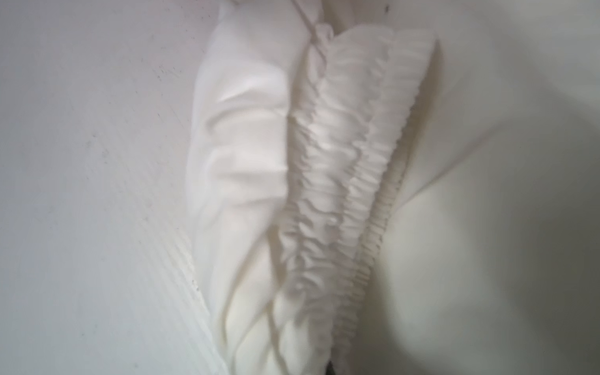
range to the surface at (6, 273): 139 millimetres
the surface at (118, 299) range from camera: 125 millimetres
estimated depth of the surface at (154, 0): 162 millimetres
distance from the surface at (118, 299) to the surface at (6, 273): 77 millimetres
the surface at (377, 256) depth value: 109 millimetres
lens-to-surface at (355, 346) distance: 104 millimetres
